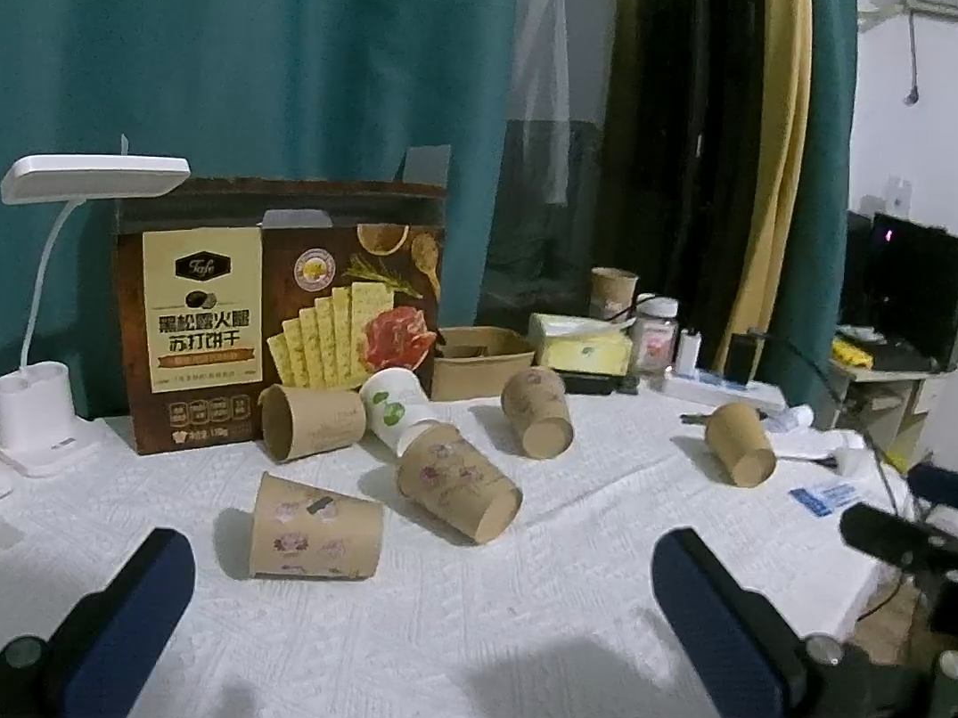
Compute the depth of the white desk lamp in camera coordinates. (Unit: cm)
44.2cm
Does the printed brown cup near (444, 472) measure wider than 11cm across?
No
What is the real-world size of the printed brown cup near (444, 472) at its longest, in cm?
10.0cm
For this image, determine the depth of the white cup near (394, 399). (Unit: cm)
53.1cm
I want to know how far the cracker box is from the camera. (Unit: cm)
48.1cm
